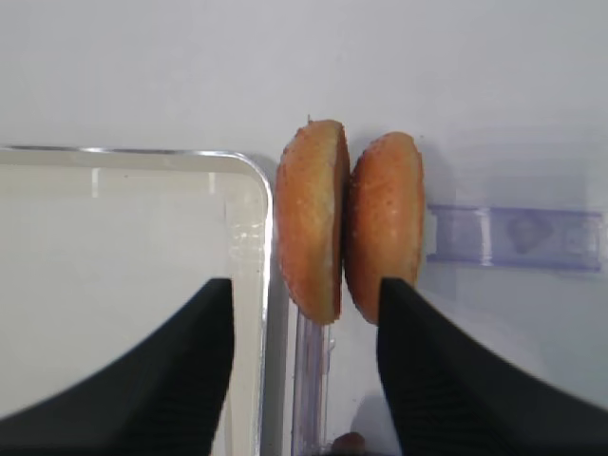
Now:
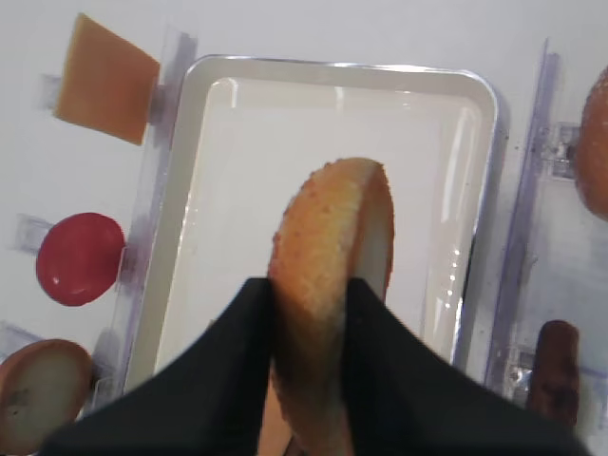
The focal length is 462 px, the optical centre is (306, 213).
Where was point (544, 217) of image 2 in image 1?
hidden
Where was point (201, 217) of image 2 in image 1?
out of view
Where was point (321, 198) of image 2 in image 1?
moved
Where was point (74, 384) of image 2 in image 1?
out of view
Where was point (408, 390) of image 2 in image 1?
on the gripper
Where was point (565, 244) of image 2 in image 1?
[358, 324]
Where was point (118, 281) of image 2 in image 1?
out of view
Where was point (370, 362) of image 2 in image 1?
on the gripper
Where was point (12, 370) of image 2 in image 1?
out of view
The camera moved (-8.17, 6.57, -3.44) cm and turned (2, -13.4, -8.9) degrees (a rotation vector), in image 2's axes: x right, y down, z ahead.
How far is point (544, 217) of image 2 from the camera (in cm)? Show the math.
Same point in image 1: hidden, so can't triangulate
Estimated depth ≈ 30.5 cm
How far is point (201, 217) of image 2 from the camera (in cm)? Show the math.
Same point in image 1: out of view, so can't triangulate
Estimated depth ≈ 41.1 cm
